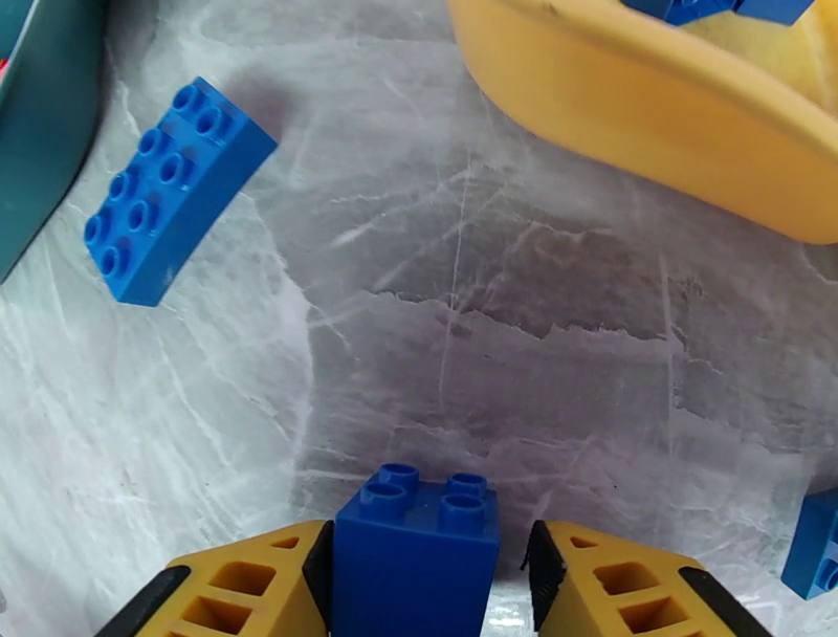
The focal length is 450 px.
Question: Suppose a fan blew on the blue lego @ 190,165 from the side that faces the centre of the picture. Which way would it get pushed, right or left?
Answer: left

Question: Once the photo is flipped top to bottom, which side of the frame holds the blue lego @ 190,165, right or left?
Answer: left

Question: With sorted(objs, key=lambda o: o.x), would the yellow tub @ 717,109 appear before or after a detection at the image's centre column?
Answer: after

